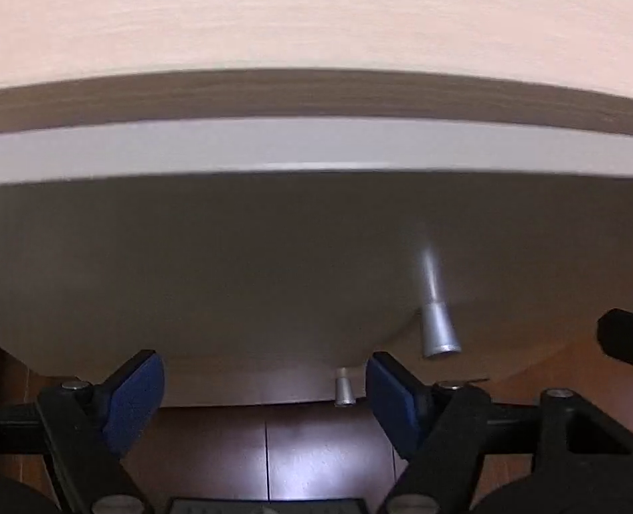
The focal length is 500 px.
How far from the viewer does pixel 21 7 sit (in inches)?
5.12

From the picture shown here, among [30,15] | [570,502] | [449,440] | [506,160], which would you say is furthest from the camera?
[30,15]

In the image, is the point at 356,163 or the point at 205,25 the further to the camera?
the point at 205,25

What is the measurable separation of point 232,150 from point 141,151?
0.019 m

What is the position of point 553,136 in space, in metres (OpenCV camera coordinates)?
(0.058, -0.029, 0.110)

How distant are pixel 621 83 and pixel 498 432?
0.133m

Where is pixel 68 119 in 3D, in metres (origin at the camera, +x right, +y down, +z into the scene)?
(-0.072, -0.041, 0.131)

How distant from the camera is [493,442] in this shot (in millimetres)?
92

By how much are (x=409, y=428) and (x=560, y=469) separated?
0.043m

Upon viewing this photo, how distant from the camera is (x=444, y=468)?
7.2 centimetres

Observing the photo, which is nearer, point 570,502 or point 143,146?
point 570,502

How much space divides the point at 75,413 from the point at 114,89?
8.6 centimetres

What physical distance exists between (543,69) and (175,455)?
19.62 inches

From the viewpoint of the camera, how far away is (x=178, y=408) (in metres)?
0.516

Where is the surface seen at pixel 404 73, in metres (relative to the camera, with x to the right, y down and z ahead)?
(0.025, -0.051, 0.133)

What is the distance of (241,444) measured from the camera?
1.674 feet

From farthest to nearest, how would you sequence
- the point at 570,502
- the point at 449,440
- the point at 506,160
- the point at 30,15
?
the point at 30,15 → the point at 506,160 → the point at 449,440 → the point at 570,502

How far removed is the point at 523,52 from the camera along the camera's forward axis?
14.5 centimetres

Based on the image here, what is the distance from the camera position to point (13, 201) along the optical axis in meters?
0.095

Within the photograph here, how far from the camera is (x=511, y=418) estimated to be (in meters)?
0.092

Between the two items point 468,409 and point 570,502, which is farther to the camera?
point 468,409

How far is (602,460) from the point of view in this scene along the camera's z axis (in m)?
0.066

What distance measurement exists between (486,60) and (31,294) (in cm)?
16.2
